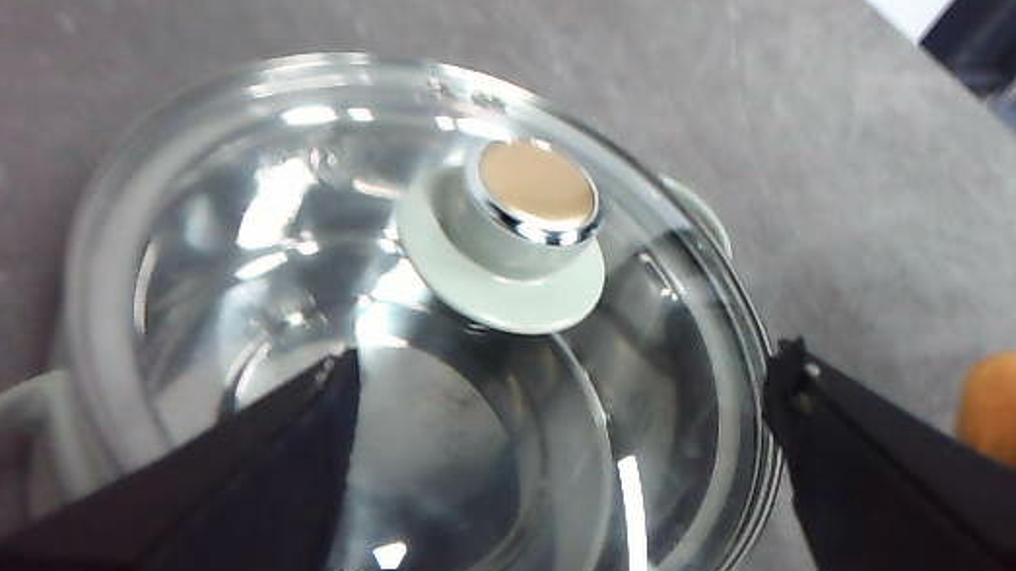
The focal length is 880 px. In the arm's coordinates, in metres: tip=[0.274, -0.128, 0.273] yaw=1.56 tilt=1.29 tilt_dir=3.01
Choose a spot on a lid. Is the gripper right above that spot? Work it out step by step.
Lid: at (426, 333)
Where the gripper would land: below the picture
Offset right in the picture ≈ 0.018 m
Offset up in the picture ≈ 0.207 m
Picture right, in the arm's axes = (cos(yaw), sin(yaw)) = (cos(1.56), sin(1.56)) = (0.011, 1.000)
Picture up, in the arm's axes = (-sin(yaw), cos(yaw)) = (-1.000, 0.011)
Move = offset right × picture right + offset up × picture up = 0.018 × (0.011, 1.000) + 0.207 × (-1.000, 0.011) = (-0.207, 0.020) m
New position = tip + move = (0.274, -0.128) + (-0.207, 0.020) = (0.067, -0.108) m
Distance to move = √((-0.207)² + 0.020²) = 0.208 m
Lined up (within 0.02 m)? 0.208 ≥ 0.02, so no
